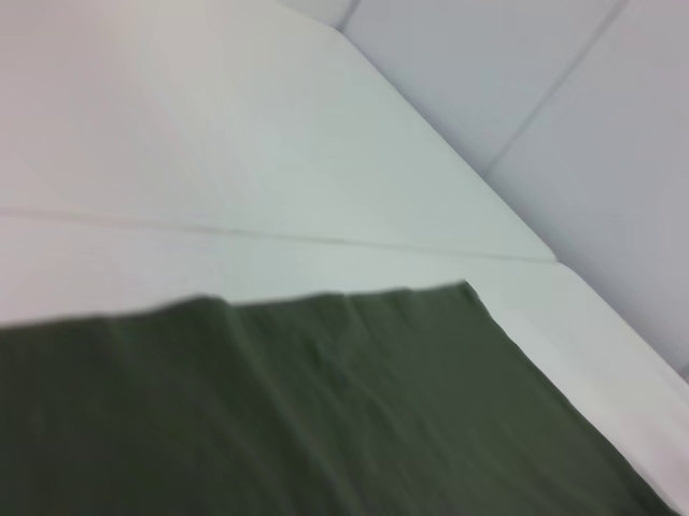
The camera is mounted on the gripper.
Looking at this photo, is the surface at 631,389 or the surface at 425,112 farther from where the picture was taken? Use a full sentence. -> Looking at the surface at 631,389 and the surface at 425,112, the one further back is the surface at 425,112.
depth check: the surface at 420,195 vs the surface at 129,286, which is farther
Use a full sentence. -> Between the surface at 420,195 and the surface at 129,286, the more distant from the lens is the surface at 420,195.
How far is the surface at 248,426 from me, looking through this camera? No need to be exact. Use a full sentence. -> In this image, the depth of the surface at 248,426 is roughly 329 millimeters.
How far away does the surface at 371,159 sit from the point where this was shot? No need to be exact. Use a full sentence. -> The surface at 371,159 sits 770 millimeters from the camera.
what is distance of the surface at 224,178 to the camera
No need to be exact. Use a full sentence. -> Relative to the camera, the surface at 224,178 sits at a depth of 522 millimeters.
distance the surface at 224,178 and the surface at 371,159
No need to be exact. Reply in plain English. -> Straight-line distance, the surface at 224,178 to the surface at 371,159: 285 millimeters.
